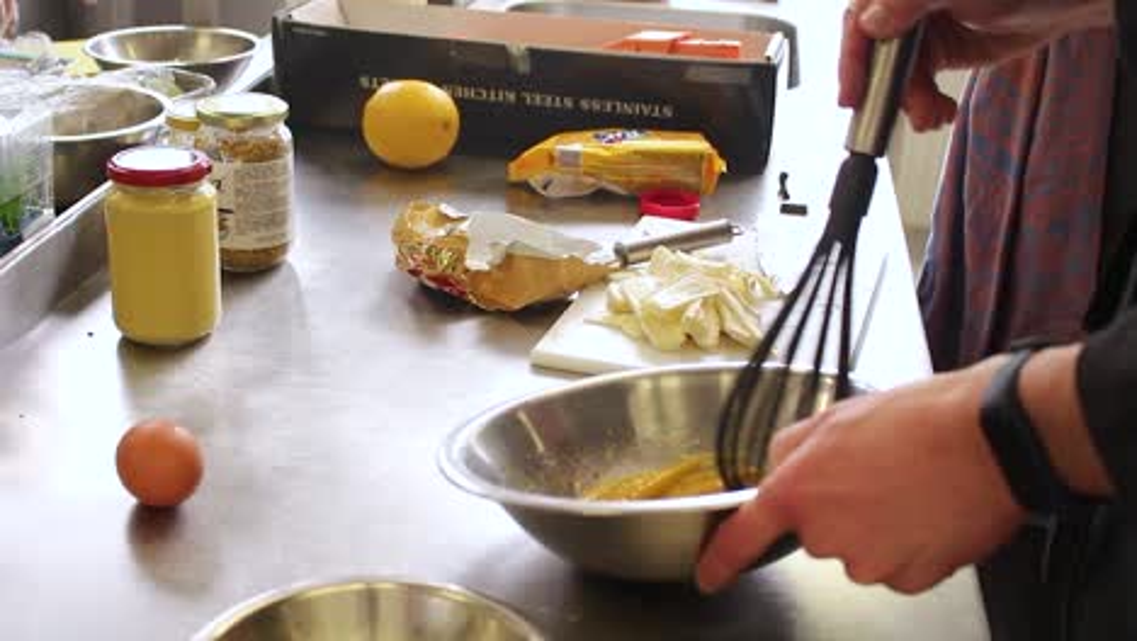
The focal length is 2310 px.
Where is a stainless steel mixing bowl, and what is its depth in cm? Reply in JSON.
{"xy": [594, 452], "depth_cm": 127.8}
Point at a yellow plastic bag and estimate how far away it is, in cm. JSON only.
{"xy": [620, 163], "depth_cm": 173.4}
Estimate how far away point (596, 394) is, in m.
1.28
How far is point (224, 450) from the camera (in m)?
1.31
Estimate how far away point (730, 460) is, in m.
1.23
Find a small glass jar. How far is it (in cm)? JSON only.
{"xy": [163, 246], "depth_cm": 138.8}
